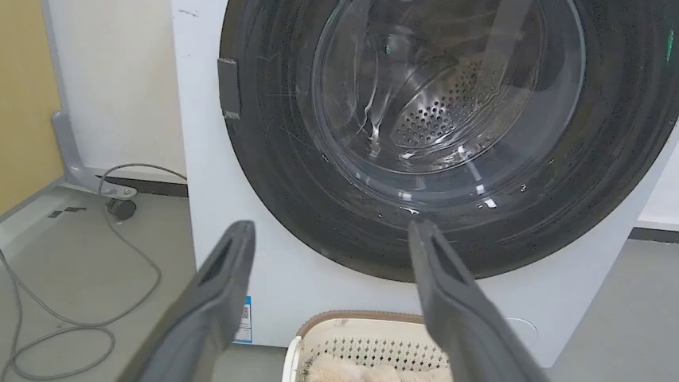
Q1. How far away from the viewer does the spot at pixel <372, 107> sit? Tell me briefly.
A1. About 51.4 cm from the camera.

Q2. How far away from the viewer does the spot at pixel <653, 269> sit? Tell me briefly.
A2. About 99.9 cm from the camera.

Q3. How far away from the viewer does the spot at pixel <175, 158> sit? Tell me briefly.
A3. About 106.6 cm from the camera.

Q4. How far away from the viewer does the spot at pixel <274, 167> sit? Tell me briefly.
A4. About 45.9 cm from the camera.

